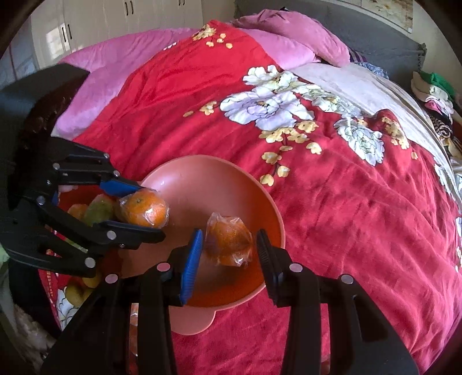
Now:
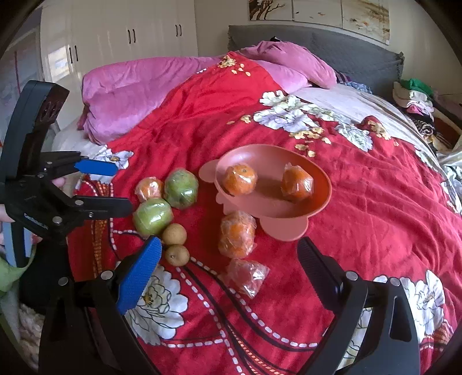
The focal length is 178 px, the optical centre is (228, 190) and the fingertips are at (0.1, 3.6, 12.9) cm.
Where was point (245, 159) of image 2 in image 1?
[168, 184]
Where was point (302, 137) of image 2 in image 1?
[278, 139]
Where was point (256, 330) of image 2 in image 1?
out of view
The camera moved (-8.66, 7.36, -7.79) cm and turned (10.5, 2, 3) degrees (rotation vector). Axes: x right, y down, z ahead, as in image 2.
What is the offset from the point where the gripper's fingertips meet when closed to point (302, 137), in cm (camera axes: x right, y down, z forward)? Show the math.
In image 1: (278, 139)
Lens distortion: too large to triangulate
Depth by eye ≈ 31.2 cm
Right of the camera ≈ 14.3 cm
Down from the camera ≈ -10.2 cm
From the fingertips = (right, down, depth) − fingertips = (14.3, -10.2, 31.2) − (0.1, 3.6, 12.9) = (14.2, -13.8, 18.3) cm
Between the fingers? no
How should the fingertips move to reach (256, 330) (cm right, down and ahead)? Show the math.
In image 1: out of view, so can't triangulate
Depth by eye ≈ 11.0 cm
Right of the camera ≈ 2.2 cm
Down from the camera ≈ 11.4 cm
From the fingertips = (right, down, depth) − fingertips = (2.2, 11.4, 11.0) − (0.1, 3.6, 12.9) = (2.1, 7.8, -1.9) cm
Between the fingers? no
